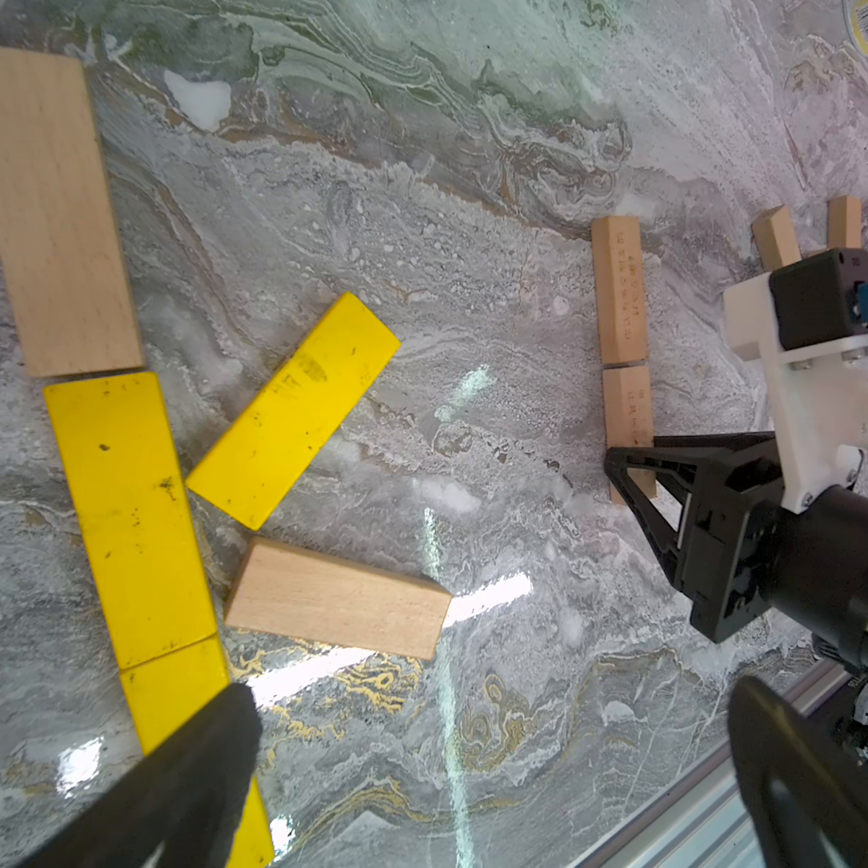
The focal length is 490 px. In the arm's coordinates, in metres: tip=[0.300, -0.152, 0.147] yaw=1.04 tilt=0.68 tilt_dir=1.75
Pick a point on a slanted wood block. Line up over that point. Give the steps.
Slanted wood block: pixel (340, 597)
Where the gripper would land: (333, 539)
Error right in the picture ≈ -0.001 m
Error up in the picture ≈ -0.019 m
Picture right, in the arm's axes = (cos(yaw), sin(yaw)) = (cos(1.04), sin(1.04)) = (0.506, 0.862)
Picture up, in the arm's axes = (-sin(yaw), cos(yaw)) = (-0.862, 0.506)
Move = error right × picture right + error up × picture up = -0.001 × (0.506, 0.862) + (-0.019) × (-0.862, 0.506) = (0.016, -0.010) m
Target = tip + move = (0.300, -0.152) + (0.016, -0.010) = (0.316, -0.162) m
Length of the move = √(0.016² + (-0.010)²) = 0.019 m
Already lined up (within 0.02 m)? 0.019 < 0.02, so yes
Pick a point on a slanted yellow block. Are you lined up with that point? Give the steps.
Slanted yellow block: pixel (294, 409)
Where the gripper would land: (333, 539)
Error right in the picture ≈ -0.016 m
Error up in the picture ≈ 0.053 m
Picture right, in the arm's axes = (cos(yaw), sin(yaw)) = (cos(1.04), sin(1.04)) = (0.506, 0.862)
Picture up, in the arm's axes = (-sin(yaw), cos(yaw)) = (-0.862, 0.506)
Move = error right × picture right + error up × picture up = -0.016 × (0.506, 0.862) + 0.053 × (-0.862, 0.506) = (-0.054, 0.013) m
Target = tip + move = (0.300, -0.152) + (-0.054, 0.013) = (0.246, -0.139) m
Length of the move = √((-0.054)² + 0.013²) = 0.056 m
Lined up (within 0.02 m)? 0.056 ≥ 0.02, so no
